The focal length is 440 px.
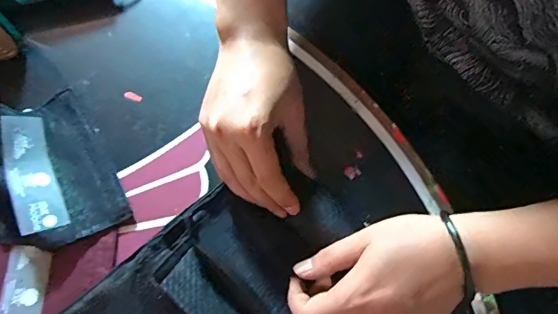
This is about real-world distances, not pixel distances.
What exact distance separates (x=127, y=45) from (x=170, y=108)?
0.281 ft

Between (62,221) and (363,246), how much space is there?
0.886 feet

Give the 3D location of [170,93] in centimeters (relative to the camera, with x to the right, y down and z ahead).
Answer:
(-10.8, -6.4, 44.2)

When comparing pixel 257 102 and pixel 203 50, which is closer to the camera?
pixel 257 102

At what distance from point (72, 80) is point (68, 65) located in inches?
0.69

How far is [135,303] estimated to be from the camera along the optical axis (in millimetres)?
400

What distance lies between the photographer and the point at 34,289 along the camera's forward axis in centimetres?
41.8

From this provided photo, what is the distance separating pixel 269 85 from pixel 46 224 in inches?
9.32

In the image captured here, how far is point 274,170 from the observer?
0.34 meters

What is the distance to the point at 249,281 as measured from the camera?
1.267 ft

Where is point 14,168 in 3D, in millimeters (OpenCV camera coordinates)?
(-237, 9, 412)

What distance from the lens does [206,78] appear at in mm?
442

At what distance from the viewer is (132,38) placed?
45.7 centimetres

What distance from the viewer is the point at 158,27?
18.07 inches

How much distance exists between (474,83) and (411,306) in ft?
0.62

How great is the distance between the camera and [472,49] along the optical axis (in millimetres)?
344

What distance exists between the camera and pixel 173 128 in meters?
0.44

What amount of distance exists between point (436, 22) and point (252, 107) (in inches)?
6.95

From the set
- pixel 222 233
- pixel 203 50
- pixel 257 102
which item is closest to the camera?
pixel 257 102

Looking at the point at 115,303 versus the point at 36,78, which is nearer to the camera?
the point at 115,303

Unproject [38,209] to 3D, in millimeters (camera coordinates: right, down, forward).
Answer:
(-212, 45, 407)

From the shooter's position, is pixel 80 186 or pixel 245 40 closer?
pixel 245 40

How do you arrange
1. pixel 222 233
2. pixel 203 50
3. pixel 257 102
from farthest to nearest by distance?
pixel 203 50 → pixel 222 233 → pixel 257 102
